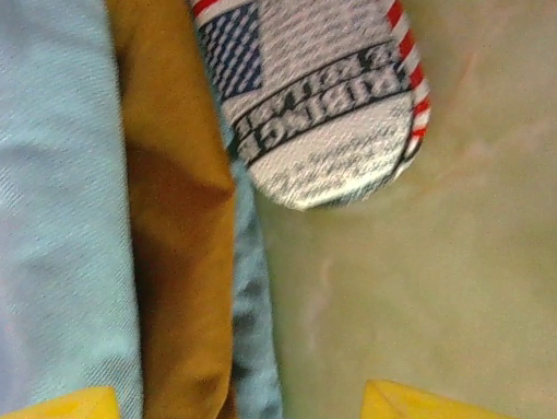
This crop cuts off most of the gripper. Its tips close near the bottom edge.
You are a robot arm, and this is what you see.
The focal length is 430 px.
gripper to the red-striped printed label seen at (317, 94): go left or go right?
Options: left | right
right
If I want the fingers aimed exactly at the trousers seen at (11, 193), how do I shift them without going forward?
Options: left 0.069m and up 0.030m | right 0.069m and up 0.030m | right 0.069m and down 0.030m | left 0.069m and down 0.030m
left 0.069m and up 0.030m
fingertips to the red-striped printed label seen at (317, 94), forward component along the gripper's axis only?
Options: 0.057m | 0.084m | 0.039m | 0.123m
0.057m
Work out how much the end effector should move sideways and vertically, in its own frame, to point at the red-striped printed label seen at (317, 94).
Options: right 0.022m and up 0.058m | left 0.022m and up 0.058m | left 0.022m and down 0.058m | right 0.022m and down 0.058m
right 0.022m and up 0.058m
